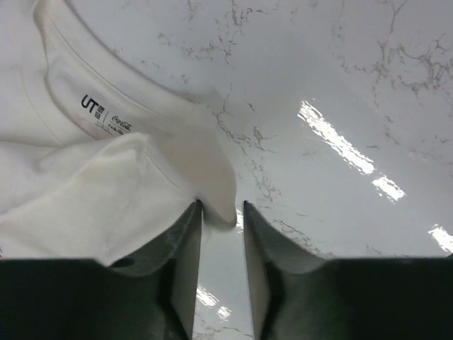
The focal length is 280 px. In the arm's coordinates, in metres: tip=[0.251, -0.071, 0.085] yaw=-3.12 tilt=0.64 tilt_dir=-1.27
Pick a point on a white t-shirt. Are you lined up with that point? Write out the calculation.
White t-shirt: pixel (85, 193)
Going straight down, the gripper lands at: (241, 173)
Offset right in the image ~ -0.133 m
Offset up in the image ~ -0.020 m
Image right, in the arm's axes = (cos(yaw), sin(yaw)) = (cos(-3.12), sin(-3.12)) = (-1.000, -0.022)
Image up, in the arm's axes = (-sin(yaw), cos(yaw)) = (0.022, -1.000)
Move = offset right * image right + offset up * image up = -0.133 * (-1.000, -0.022) + (-0.020) * (0.022, -1.000) = (0.133, 0.023) m
Target = tip + move = (0.251, -0.071) + (0.133, 0.023) = (0.384, -0.048) m
Length of the move = sqrt(0.133**2 + 0.023**2) = 0.135 m
Lined up (within 0.02 m)? 0.135 >= 0.02, so no
